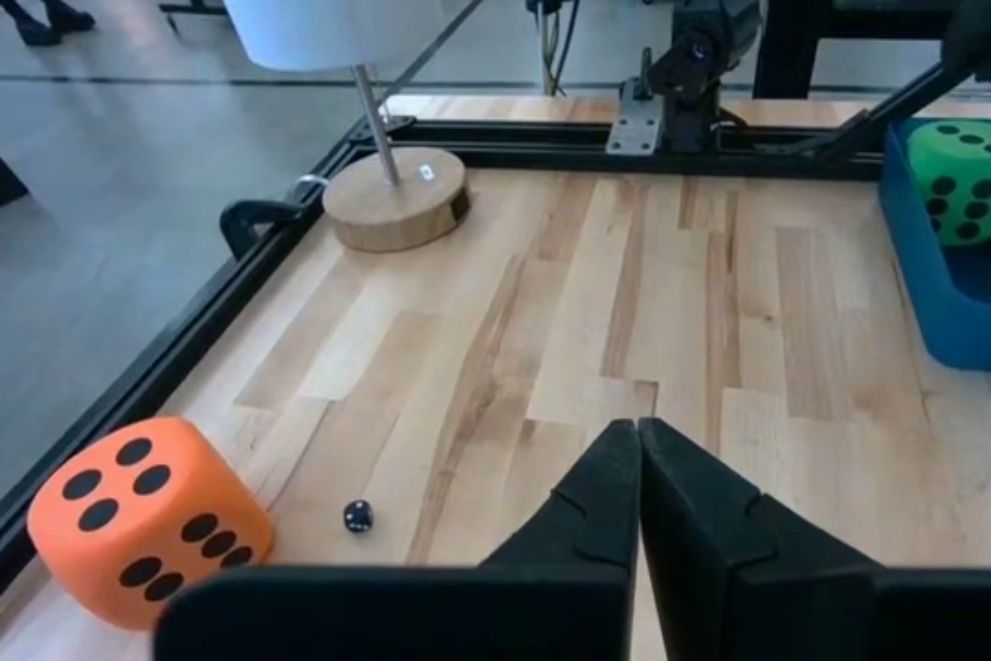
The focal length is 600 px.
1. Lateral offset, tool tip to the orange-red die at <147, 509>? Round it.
22 cm left
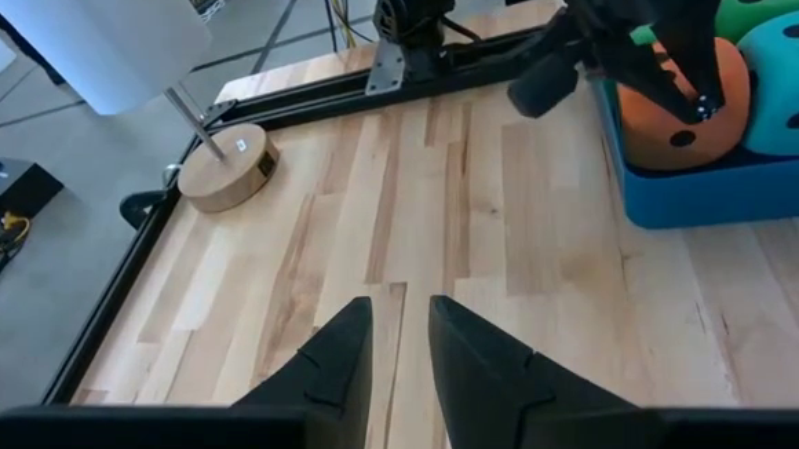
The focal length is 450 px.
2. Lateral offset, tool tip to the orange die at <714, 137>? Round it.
26 cm right
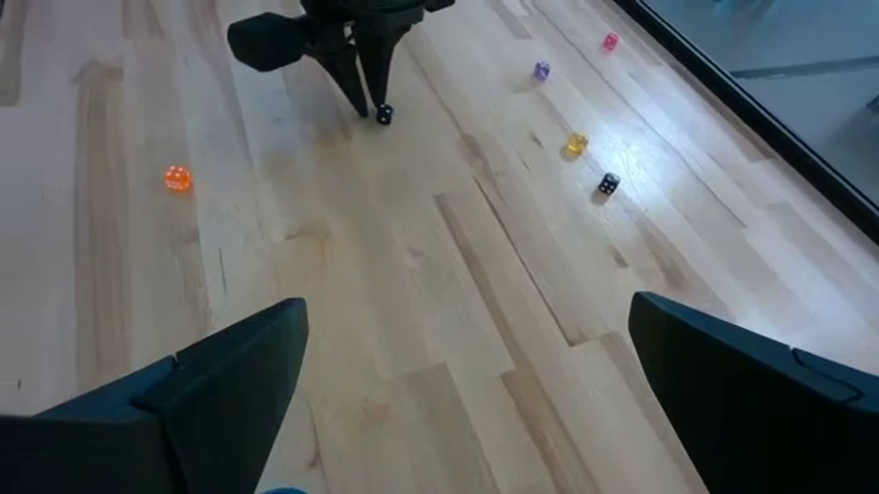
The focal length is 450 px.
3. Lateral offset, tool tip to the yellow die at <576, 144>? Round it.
12 cm right
